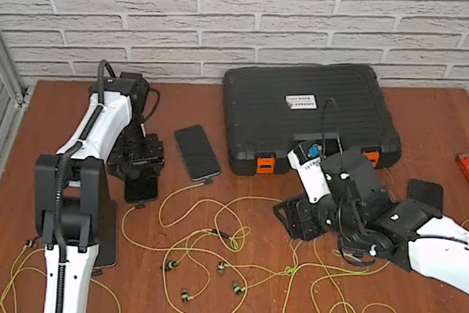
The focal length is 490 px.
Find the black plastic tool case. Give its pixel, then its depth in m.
(346, 107), 1.110 m
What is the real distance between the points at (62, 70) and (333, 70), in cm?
67.1
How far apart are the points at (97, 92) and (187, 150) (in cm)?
34.4
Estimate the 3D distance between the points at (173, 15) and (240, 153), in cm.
35.3
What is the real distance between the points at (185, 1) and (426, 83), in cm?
65.1
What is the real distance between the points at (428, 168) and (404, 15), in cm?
34.8
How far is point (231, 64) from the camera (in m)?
1.21
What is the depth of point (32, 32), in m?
1.14
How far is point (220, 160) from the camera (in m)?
1.10
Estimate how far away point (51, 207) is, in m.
0.68
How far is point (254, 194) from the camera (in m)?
1.05
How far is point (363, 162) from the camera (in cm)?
64.7
